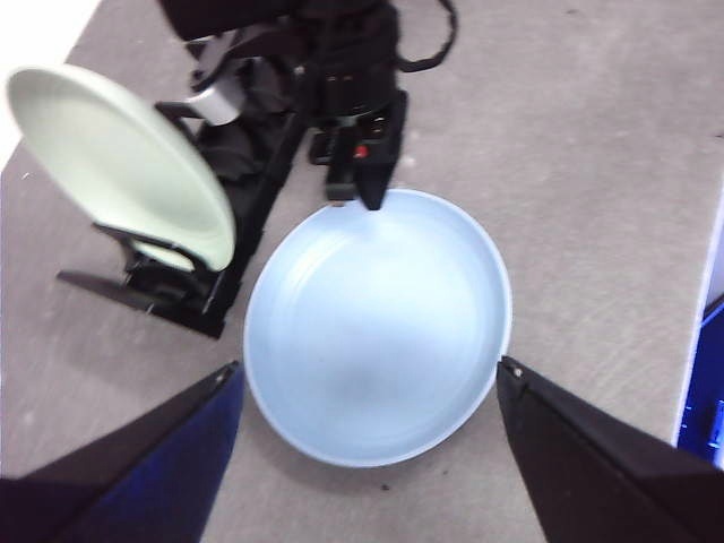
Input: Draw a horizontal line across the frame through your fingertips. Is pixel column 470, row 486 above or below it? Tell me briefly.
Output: In the frame, pixel column 470, row 486 is below the fingertips.
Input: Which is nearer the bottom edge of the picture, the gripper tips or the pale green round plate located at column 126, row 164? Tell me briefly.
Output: The gripper tips are closer to the bottom edge than the pale green round plate located at column 126, row 164.
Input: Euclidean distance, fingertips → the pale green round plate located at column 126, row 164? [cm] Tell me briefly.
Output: About 36.8 cm from the pale green round plate located at column 126, row 164.
